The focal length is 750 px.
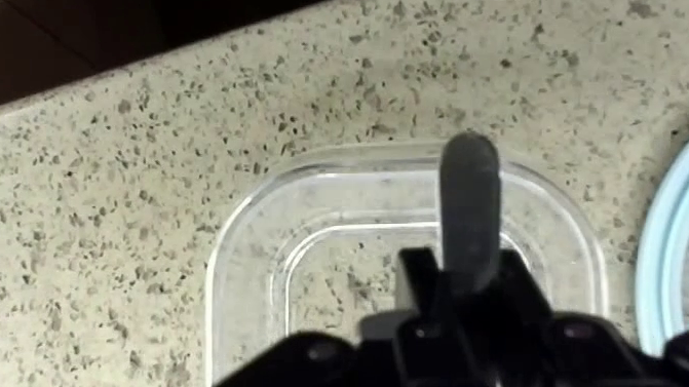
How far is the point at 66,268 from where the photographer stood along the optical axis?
31.9cm

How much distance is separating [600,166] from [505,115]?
42 mm

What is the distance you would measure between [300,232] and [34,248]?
0.383ft

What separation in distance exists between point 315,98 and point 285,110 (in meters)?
0.013

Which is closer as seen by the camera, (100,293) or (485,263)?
(485,263)

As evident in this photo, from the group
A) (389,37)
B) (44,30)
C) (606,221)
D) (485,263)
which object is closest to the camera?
(485,263)

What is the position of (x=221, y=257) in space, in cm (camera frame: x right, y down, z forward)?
(-5.1, 2.6, 30.9)

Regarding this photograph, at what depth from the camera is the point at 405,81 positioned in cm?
31.3

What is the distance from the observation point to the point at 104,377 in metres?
0.310

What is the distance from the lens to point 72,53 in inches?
27.83

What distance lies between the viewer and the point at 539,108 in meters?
0.305

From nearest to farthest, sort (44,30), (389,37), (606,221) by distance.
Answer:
(606,221) < (389,37) < (44,30)

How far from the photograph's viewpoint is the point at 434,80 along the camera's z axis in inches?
12.26

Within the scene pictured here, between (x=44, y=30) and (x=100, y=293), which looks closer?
(x=100, y=293)

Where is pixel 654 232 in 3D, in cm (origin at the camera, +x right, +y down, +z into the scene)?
(11.6, 1.5, 28.5)

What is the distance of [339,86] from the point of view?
31.6cm

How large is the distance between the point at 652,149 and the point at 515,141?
0.052 meters

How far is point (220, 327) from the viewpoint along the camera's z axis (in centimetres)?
30.5

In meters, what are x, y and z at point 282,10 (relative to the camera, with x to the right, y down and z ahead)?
(-0.094, -0.276, 1.153)

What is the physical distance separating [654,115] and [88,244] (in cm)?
23.7

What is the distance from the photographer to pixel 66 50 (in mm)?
692

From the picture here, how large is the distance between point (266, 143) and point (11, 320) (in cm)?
13.4
